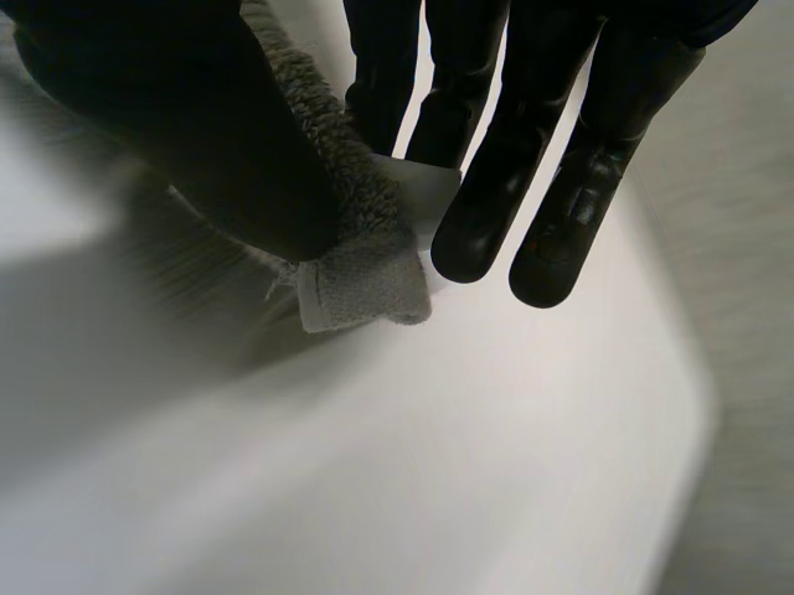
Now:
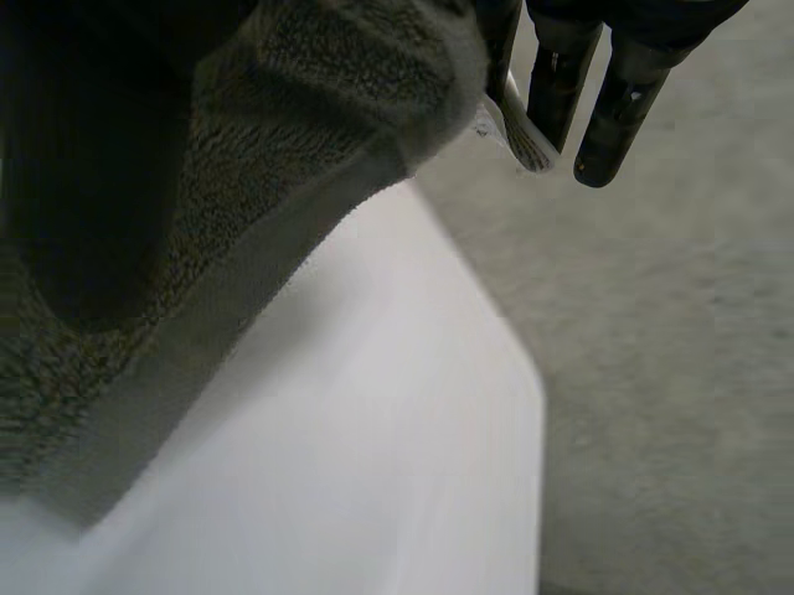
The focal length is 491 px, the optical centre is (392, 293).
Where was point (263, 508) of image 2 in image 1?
[473, 417]
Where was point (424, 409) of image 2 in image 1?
[592, 393]
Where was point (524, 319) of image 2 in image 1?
[707, 345]
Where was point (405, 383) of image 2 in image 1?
[581, 368]
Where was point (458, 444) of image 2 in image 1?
[614, 430]
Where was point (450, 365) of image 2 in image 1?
[622, 365]
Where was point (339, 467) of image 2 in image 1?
[522, 410]
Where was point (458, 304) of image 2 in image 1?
[642, 315]
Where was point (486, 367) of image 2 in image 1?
[656, 377]
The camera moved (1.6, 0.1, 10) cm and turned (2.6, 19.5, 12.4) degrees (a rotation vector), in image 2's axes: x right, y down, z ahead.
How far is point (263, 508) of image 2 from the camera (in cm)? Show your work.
Match in image 1: (473, 417)
Lens distortion: small
Corrected for the turn = (473, 417) rotated by (-2.6, -19.5, -12.4) degrees = (333, 438)
Parallax in x = 333 - 263 = 70 px
Pixels from centre = 333 - 392 = -59 px
Depth = (focal length * move right - pixels from centre * move ahead) / parallax = (491 * 1.6 - (-59) * 10) / 70 = (785.6 - (-590)) / 70 = 1375.6 / 70 = 19.7 cm
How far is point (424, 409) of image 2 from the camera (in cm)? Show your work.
Match in image 1: (592, 393)
Lens distortion: small
Corrected for the turn = (592, 393) rotated by (-2.6, -19.5, -12.4) degrees = (434, 383)
Parallax in y = 383 - 409 = -26 px
Pixels from centre = 383 - 293 = 90 px
Depth = (focal length * move down - pixels from centre * move ahead) / parallax = (491 * 0.1 - 90 * 10) / (-26) = (49.1 - 900) / (-26) = -850.9 / (-26) = 32.7 cm
